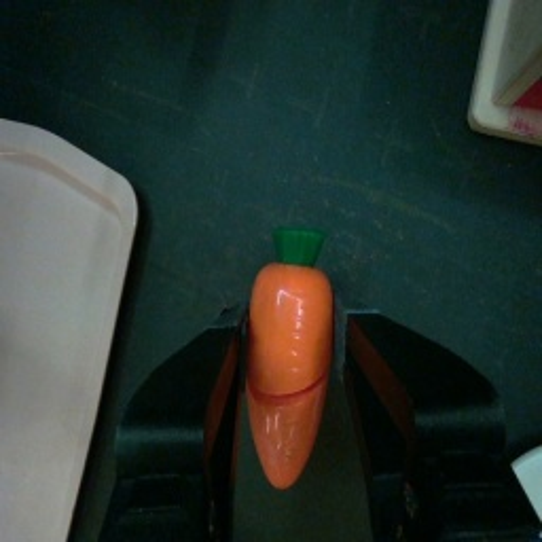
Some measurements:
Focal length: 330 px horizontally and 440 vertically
Operator: Depth reading at the spot at [335, 449] in inches? Reply in plain English.
Robot: The spot at [335, 449] has a depth from the camera of 7.2 inches.
Operator: Tell me if the spot at [388, 297] is nearer to the camera than 10 inches.
Robot: Yes.
Operator: What's the front-to-back distance from the spot at [424, 81] to the spot at [64, 89], relative to the camera in inches? Reply in plain English.
Robot: Measured from the camera, the spot at [64, 89] sits behind the spot at [424, 81] by 1.6 inches.
Operator: The spot at [390, 183] or the spot at [41, 259]: which one is farther away from the camera? Reply in plain English.
Robot: Given the spot at [390, 183] and the spot at [41, 259], the farther one from the lens is the spot at [41, 259].
